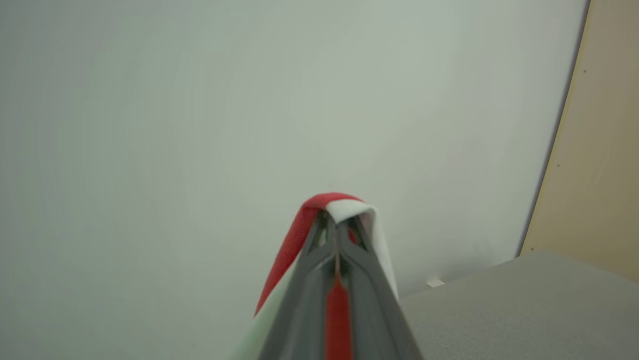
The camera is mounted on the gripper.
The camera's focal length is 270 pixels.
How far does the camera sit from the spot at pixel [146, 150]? about 51.0 centimetres
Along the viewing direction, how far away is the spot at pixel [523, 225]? about 114.4 centimetres
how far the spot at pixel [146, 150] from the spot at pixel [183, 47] about 20.5 centimetres
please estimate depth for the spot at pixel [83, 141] about 46.0 centimetres
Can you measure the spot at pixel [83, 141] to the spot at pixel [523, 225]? about 152.4 centimetres
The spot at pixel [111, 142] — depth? about 48.0 centimetres
